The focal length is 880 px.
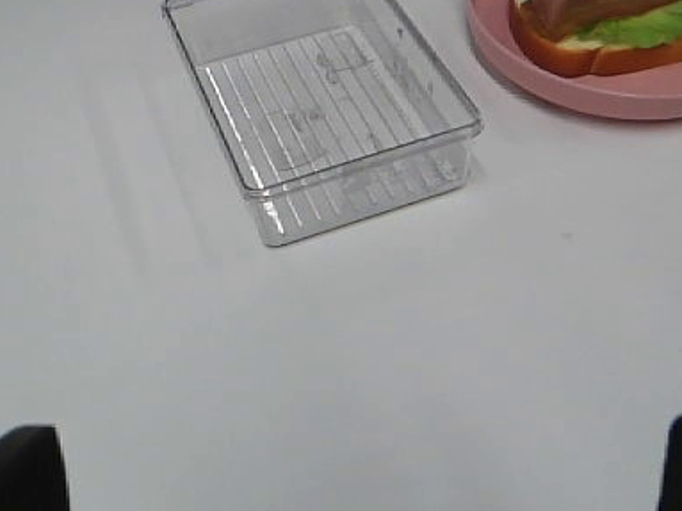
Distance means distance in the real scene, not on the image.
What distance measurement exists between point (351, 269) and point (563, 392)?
0.126m

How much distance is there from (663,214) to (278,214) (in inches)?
8.20

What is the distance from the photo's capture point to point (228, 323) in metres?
0.445

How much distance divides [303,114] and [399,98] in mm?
61

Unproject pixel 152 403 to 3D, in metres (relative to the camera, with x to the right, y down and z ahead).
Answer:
(-0.089, 0.070, 0.417)

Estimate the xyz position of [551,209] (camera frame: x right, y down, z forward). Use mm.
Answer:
(116, -26, 482)

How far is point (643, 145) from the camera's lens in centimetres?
51.1

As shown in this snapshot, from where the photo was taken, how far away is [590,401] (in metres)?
0.403

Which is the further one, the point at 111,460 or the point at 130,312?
the point at 130,312

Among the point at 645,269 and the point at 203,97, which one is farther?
the point at 203,97

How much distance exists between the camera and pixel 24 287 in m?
0.469

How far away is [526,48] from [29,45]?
335mm

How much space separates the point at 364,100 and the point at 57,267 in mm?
210

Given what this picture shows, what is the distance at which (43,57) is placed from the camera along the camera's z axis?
599mm

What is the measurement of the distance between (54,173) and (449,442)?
0.940 feet

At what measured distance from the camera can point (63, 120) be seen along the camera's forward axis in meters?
0.555

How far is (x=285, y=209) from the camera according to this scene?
460 mm

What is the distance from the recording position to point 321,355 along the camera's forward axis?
16.89 inches

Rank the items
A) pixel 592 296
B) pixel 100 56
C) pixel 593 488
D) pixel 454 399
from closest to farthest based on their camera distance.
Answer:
pixel 593 488 < pixel 454 399 < pixel 592 296 < pixel 100 56

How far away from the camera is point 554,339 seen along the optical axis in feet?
1.400

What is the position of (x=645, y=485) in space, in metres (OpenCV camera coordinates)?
(0.130, 0.098, 0.375)

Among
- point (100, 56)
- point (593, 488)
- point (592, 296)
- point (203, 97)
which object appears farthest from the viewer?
point (100, 56)
